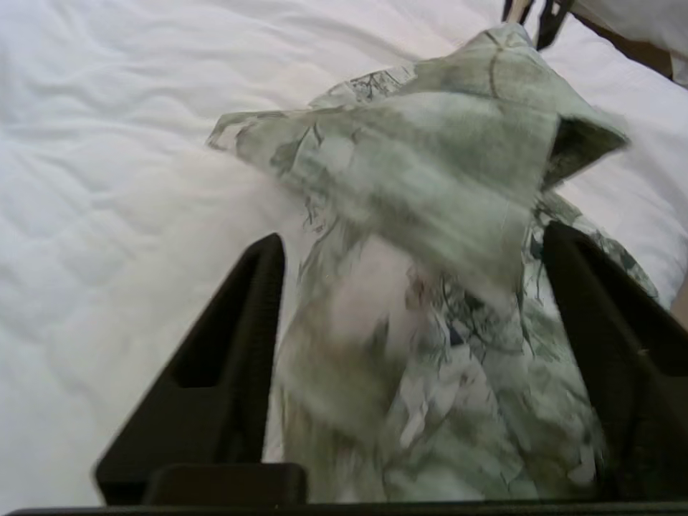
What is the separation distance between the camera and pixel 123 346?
0.378m

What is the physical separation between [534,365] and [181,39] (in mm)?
472

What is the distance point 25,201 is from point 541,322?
0.460m

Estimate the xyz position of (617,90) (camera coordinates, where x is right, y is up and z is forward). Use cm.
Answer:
(30.5, 18.7, 49.9)

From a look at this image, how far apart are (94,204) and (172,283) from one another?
104 millimetres

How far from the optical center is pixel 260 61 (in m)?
0.494

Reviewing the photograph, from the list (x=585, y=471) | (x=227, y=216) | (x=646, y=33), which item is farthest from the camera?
(x=646, y=33)

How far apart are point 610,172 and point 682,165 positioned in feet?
0.305

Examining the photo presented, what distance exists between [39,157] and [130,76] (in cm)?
11.8

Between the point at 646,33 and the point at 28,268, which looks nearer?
the point at 28,268

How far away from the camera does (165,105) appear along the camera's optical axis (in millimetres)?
467

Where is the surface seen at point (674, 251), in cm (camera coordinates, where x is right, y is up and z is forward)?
(33.6, 0.6, 45.0)

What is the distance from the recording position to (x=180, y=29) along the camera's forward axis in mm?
507

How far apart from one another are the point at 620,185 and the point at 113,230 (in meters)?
0.483

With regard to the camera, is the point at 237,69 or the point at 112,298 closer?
the point at 112,298

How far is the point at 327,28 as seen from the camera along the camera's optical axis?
0.515m

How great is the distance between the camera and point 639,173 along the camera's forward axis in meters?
0.466

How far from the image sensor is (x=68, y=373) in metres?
0.370

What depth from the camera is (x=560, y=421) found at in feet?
1.103

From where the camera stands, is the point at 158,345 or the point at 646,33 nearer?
the point at 158,345

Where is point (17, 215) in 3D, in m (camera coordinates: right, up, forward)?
(-0.282, 0.037, 0.419)

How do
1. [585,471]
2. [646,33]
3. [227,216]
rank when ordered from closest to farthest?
[585,471]
[227,216]
[646,33]

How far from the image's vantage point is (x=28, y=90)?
1.543 ft
